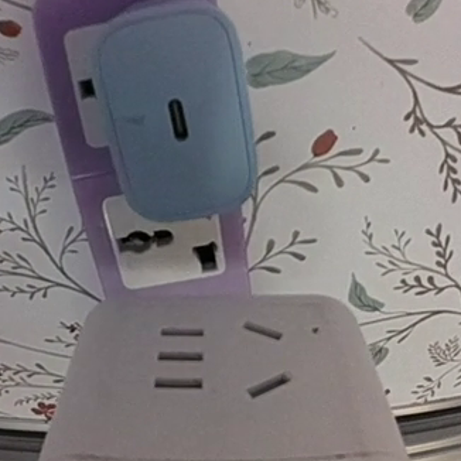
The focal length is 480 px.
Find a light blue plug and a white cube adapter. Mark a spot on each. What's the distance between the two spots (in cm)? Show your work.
Light blue plug: at (171, 68), depth ≈ 8.3 cm
White cube adapter: at (224, 437), depth ≈ 6.4 cm
Difference in the image plane ≈ 5.9 cm
Depth difference = 8.3 − 6.4 = 1.9 cm
Total distance = √(difference in the image plane² + depth difference²) = √(5.9² + 1.9²) = 6.2 cm
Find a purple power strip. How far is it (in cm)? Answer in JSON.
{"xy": [79, 2], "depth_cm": 10.9}
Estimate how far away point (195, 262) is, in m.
0.154
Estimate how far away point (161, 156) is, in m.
0.091
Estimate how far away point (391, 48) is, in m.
0.158
